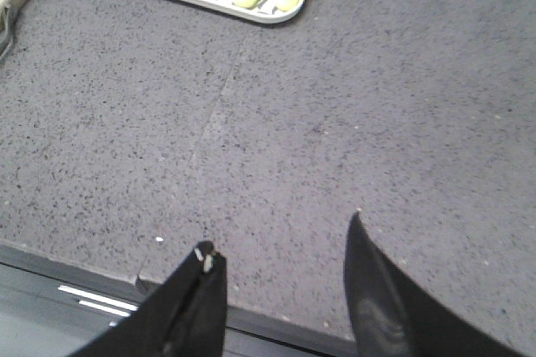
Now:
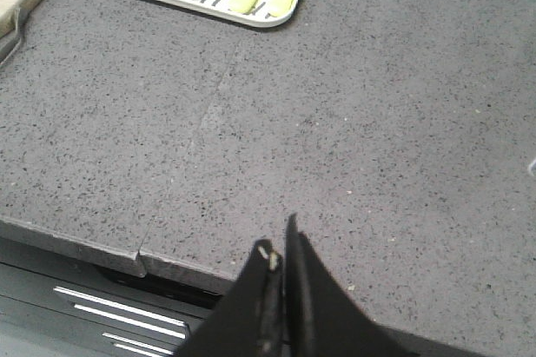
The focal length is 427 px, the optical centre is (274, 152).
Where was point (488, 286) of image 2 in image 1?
[503, 311]
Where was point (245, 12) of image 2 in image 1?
[250, 6]
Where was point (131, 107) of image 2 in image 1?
[129, 116]
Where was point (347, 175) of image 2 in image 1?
[357, 190]
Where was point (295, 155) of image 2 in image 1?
[302, 168]
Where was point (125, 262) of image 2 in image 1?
[125, 287]
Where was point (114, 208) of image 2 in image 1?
[112, 229]
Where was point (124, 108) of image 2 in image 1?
[122, 117]
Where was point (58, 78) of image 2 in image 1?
[52, 84]
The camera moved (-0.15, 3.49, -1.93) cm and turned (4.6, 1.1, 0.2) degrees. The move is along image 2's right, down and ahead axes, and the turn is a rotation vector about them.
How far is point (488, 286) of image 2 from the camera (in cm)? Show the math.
Match in image 1: (503, 311)
Lens distortion: small
With the camera's turn undone = (503, 311) rotated by (-4.6, -1.1, -0.2) degrees = (501, 349)
Parallax in y = 349 - 286 = 63 px
Pixels from centre = 349 - 152 = 197 px
Depth = (focal length * move down - pixels from centre * move ahead) / parallax = (427 * 3.49 - 197 * (-1.93)) / 63 = (1490.23 - (-380.21)) / 63 = 1870.44 / 63 = 29.7 cm
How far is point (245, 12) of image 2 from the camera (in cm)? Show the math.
Match in image 1: (250, 6)
Lens distortion: small
With the camera's turn undone = (250, 6) rotated by (-4.6, -1.1, -0.2) degrees = (242, 43)
Parallax in y = 43 - 12 = 31 px
Pixels from centre = 43 - 152 = -109 px
Depth = (focal length * move down - pixels from centre * move ahead) / parallax = (427 * 3.49 - (-109) * (-1.93)) / 31 = (1490.23 - 210.37) / 31 = 1279.86 / 31 = 41.3 cm
